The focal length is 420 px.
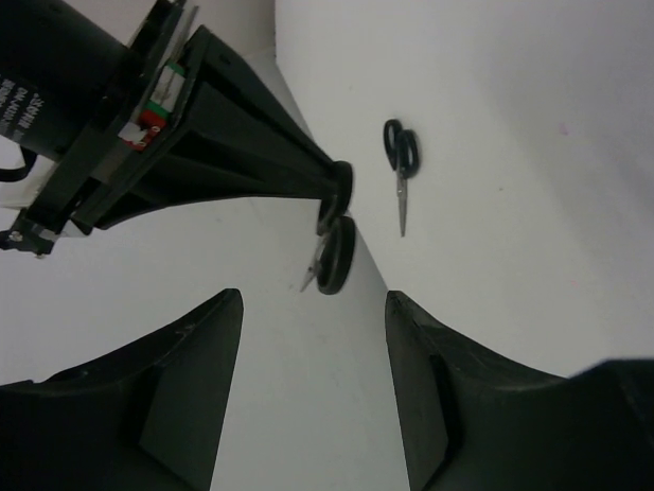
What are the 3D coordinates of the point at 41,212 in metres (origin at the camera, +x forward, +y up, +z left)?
(0.179, 0.014, 0.124)

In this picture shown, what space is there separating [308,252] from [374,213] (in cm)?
18.7

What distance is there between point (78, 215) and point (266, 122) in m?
0.103

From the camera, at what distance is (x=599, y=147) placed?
9.47 inches

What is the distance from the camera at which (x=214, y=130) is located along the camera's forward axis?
0.159 m

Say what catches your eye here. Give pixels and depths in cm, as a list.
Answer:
- held scissors (335,253): 18.3 cm

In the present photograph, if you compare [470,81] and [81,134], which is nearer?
[81,134]

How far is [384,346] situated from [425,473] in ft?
2.073

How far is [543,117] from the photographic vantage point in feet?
0.889

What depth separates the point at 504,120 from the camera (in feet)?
0.999

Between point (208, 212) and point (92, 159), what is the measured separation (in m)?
0.618

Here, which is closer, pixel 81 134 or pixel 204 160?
pixel 81 134

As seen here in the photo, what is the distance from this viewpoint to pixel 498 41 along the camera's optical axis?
0.931ft

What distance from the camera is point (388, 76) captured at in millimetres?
438

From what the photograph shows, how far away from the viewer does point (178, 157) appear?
0.175 m

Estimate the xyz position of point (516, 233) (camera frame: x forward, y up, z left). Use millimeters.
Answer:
(333, 9, -153)

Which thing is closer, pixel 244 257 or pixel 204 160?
pixel 204 160

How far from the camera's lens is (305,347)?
69.6 centimetres
